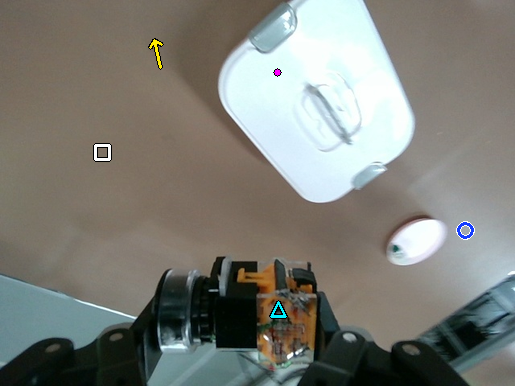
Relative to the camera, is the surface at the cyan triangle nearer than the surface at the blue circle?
yes

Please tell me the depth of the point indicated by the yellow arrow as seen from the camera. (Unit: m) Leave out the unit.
0.522

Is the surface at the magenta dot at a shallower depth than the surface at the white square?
yes

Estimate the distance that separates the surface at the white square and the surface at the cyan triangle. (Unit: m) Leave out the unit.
0.592

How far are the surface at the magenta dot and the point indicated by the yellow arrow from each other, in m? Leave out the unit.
0.234

